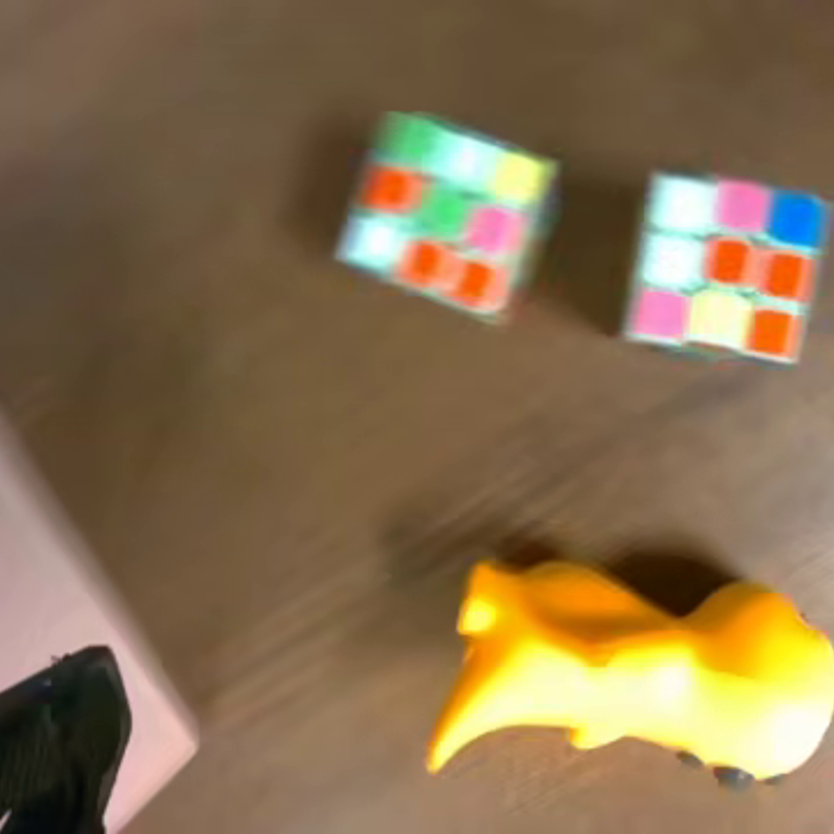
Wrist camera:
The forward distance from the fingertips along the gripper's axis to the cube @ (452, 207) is 191 mm.
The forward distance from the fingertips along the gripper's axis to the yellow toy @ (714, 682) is 119 mm.
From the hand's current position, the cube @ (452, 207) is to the left.
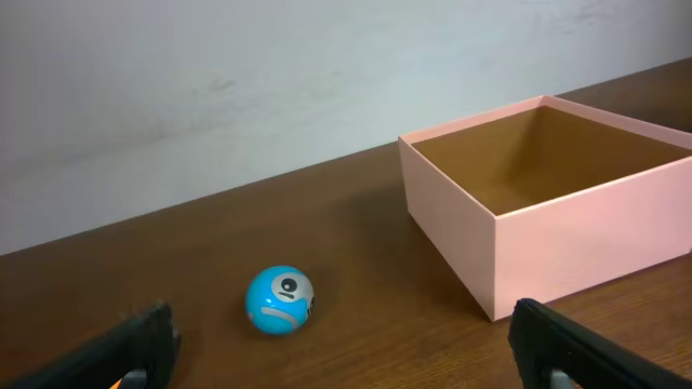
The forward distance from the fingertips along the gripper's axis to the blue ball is 150 mm.
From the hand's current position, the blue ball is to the left.
